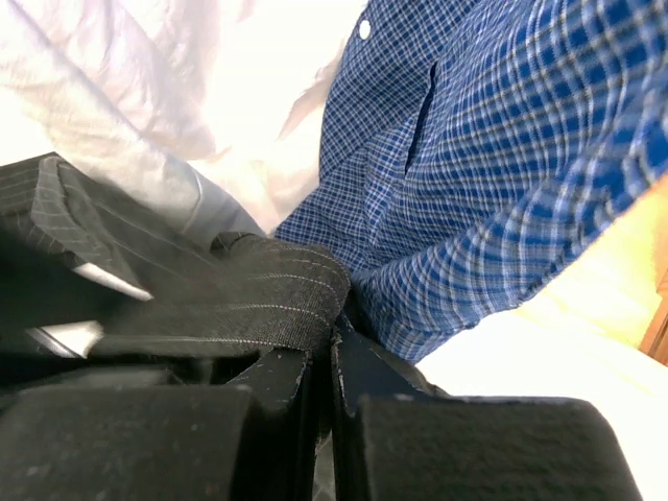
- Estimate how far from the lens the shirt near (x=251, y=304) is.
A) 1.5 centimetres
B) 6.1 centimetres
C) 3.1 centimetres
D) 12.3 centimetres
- D) 12.3 centimetres
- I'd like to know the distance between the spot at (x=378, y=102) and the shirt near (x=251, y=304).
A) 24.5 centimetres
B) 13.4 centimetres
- A) 24.5 centimetres
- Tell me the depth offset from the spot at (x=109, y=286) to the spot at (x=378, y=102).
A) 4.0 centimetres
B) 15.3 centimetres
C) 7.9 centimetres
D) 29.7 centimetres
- B) 15.3 centimetres
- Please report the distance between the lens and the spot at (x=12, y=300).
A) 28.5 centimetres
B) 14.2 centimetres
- B) 14.2 centimetres
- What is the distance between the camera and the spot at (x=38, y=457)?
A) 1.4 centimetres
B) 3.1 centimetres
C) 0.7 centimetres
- B) 3.1 centimetres
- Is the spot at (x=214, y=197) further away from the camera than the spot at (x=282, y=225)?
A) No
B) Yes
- A) No
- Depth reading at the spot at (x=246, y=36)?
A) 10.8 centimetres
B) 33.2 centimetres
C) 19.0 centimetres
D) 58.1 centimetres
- B) 33.2 centimetres
